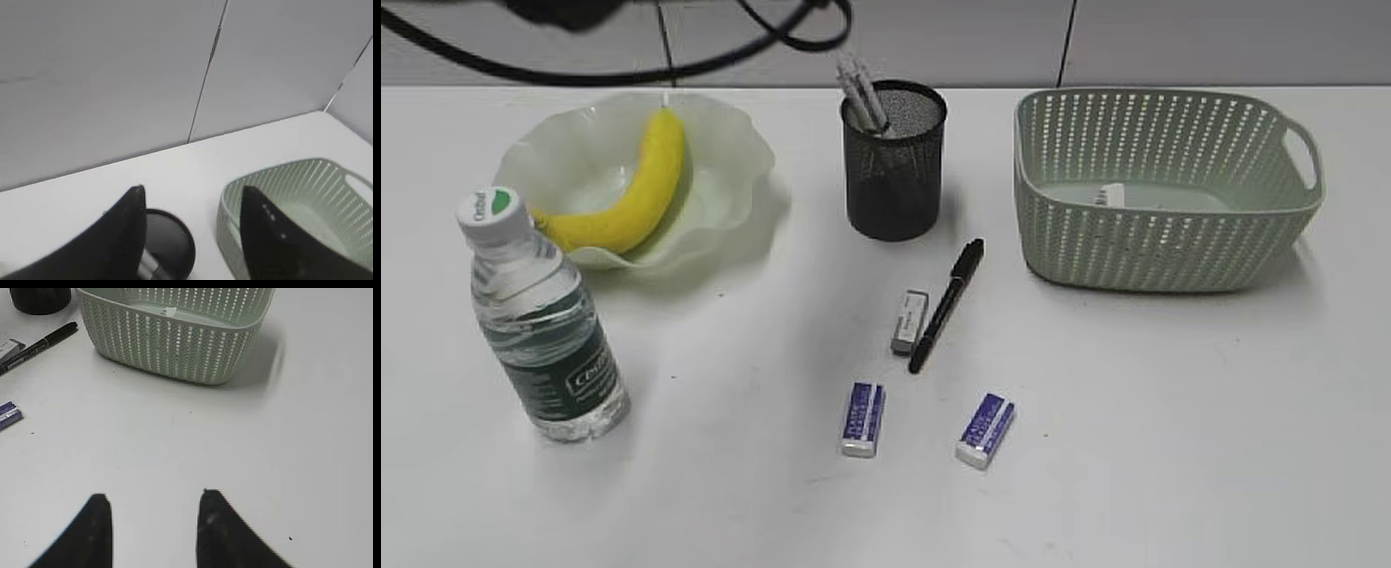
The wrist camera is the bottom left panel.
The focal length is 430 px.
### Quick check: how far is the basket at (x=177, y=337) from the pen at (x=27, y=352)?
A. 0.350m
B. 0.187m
B. 0.187m

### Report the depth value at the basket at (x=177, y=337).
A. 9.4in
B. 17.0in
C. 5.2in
B. 17.0in

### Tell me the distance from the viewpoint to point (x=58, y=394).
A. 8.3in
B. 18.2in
B. 18.2in

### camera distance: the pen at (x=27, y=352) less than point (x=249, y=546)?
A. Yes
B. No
B. No

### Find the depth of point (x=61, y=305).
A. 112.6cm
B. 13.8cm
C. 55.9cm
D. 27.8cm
C. 55.9cm

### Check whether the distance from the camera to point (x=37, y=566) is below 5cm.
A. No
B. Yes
A. No

